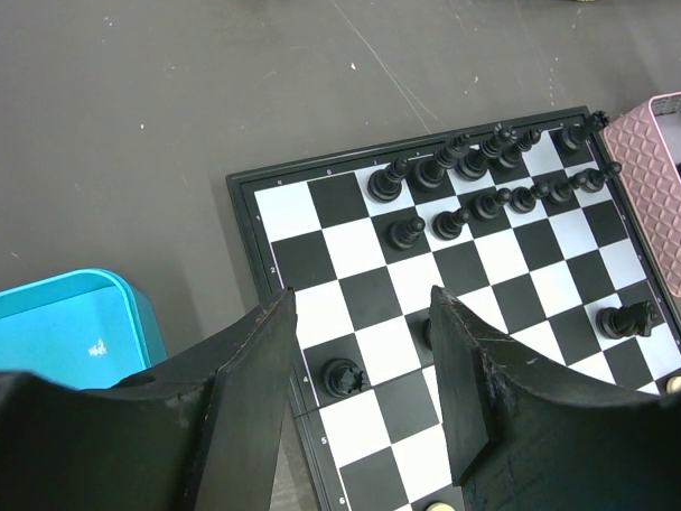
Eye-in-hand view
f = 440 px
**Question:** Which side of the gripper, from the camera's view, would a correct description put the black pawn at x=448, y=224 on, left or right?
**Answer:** right

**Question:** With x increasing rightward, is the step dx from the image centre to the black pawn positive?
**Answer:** yes

